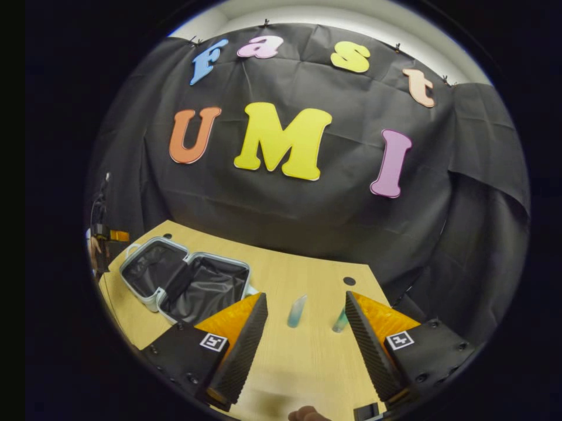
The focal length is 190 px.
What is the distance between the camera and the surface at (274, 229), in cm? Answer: Close to 80.7 centimeters.
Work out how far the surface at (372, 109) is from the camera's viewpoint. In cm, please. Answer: The depth is 61.4 centimeters.
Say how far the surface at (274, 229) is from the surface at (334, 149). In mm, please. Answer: Around 459 millimeters.
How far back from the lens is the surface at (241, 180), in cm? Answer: Estimated at 75.7 centimeters.
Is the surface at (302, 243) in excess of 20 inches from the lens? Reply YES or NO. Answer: YES
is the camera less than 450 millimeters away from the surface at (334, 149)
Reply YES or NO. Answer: NO
